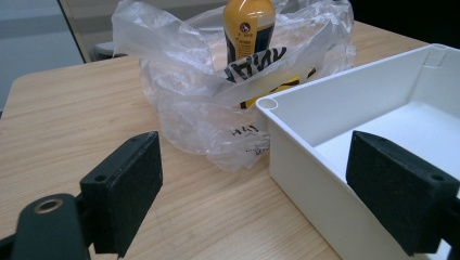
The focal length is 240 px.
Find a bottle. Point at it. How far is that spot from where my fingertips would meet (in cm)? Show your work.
Where the fingertips would meet: at (250, 145), depth ≈ 11.4 cm
Bottle: at (247, 13), depth ≈ 24.3 cm
Forward = object depth - fingertip depth = 24.3 - 11.4 = 12.9 cm
Right of the fingertips ≈ 0.9 cm
Down from the fingertips ≈ -12.8 cm
Straight-line distance = √(forward² + right² + down²) = √(12.9² + 0.9² + (-12.8)²) = 18.2 cm
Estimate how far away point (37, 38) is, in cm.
110.4
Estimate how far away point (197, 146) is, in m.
0.21
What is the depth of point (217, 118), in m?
0.24
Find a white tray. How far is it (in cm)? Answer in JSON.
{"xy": [392, 99], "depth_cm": 30.7}
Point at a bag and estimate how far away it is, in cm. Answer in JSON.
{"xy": [196, 89], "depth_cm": 20.8}
